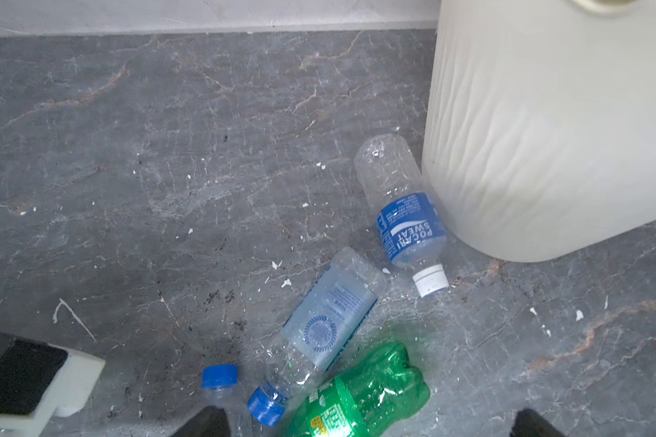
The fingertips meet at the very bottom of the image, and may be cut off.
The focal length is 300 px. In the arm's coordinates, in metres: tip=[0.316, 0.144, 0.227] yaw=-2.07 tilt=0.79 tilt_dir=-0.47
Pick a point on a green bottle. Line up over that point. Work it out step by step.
Green bottle: at (358, 413)
Spot straight below the gripper: (373, 383)
Error right in the image ≈ -0.013 m
Error up in the image ≈ -0.021 m
Image right, in the arm's axes = (cos(yaw), sin(yaw)) = (cos(-2.07), sin(-2.07)) = (-0.479, -0.878)
Image up, in the arm's axes = (-sin(yaw), cos(yaw)) = (0.878, -0.479)
Move = error right × image right + error up × image up = -0.013 × (-0.479, -0.878) + (-0.021) × (0.878, -0.479) = (-0.012, 0.021) m
Goal = tip + move = (0.316, 0.144) + (-0.012, 0.021) = (0.304, 0.165) m
Distance to move = √((-0.012)² + 0.021²) = 0.024 m
Lined up already (within 0.02 m)? 0.024 ≥ 0.02, so no
